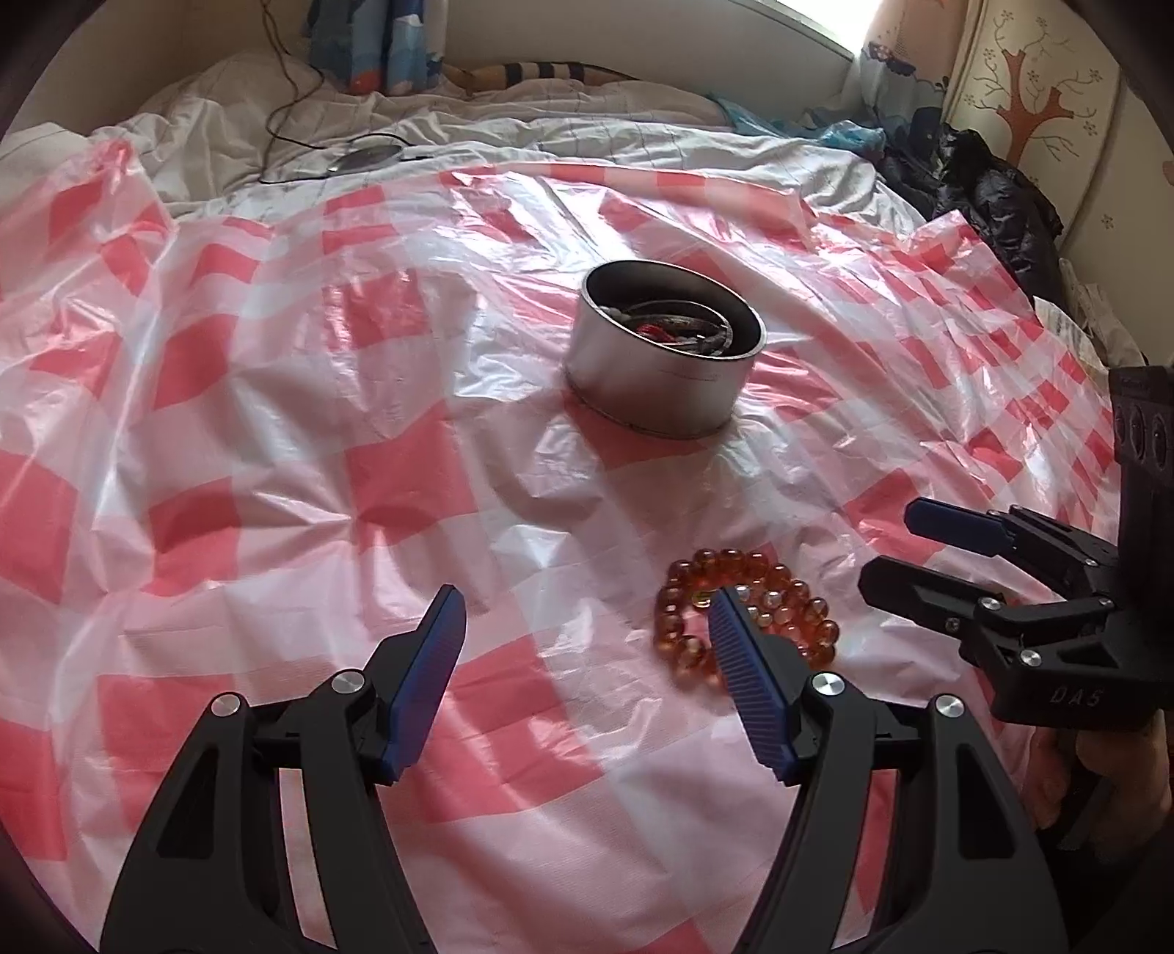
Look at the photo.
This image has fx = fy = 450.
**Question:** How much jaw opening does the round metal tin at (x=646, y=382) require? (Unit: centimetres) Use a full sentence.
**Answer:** The span of the round metal tin at (x=646, y=382) from edge to edge is 8.6cm.

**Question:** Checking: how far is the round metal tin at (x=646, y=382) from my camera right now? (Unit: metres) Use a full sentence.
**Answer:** The round metal tin at (x=646, y=382) lies at roughly 0.196m from the camera.

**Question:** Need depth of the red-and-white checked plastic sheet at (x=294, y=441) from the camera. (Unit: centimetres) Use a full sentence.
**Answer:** The estimated depth of the red-and-white checked plastic sheet at (x=294, y=441) from the camera is 17.5cm.

